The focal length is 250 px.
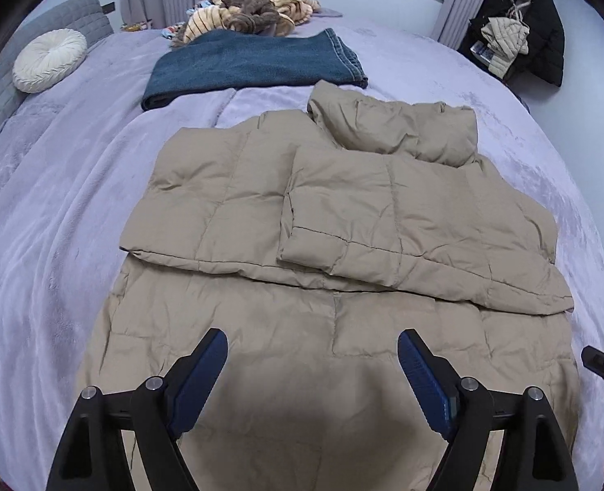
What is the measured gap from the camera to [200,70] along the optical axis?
0.376 m

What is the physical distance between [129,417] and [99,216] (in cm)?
26.8

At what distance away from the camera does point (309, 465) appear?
4.63 inches

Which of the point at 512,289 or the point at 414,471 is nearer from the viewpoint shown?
the point at 414,471

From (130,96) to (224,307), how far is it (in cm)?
47.9

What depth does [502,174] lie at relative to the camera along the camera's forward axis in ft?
1.065

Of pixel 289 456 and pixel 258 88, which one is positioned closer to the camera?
pixel 289 456

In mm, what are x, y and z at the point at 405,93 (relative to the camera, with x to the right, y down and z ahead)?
(211, -325, 432)

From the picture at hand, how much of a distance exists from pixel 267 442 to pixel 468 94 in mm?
853

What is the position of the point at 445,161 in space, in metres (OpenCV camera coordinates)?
(0.174, -0.107, 0.263)

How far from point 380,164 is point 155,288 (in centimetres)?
23.8

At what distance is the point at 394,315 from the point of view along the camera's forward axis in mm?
179

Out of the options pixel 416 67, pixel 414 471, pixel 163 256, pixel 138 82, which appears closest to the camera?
pixel 414 471

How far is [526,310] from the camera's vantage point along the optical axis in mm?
179

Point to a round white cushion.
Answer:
[50, 59]

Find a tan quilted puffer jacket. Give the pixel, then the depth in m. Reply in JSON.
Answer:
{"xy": [350, 212], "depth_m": 0.211}

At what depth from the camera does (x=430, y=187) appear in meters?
0.225

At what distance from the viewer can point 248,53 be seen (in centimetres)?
41.3

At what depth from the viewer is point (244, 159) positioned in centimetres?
23.9
